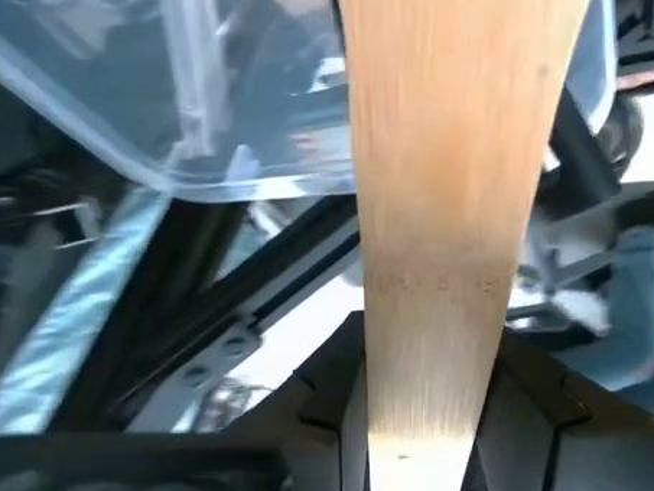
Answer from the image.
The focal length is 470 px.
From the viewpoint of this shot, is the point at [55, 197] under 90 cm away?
Yes
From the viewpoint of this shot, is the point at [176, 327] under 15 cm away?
No
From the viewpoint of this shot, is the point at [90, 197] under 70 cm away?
Yes
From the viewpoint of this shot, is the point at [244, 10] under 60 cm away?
Yes
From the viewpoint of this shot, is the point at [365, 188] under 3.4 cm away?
No
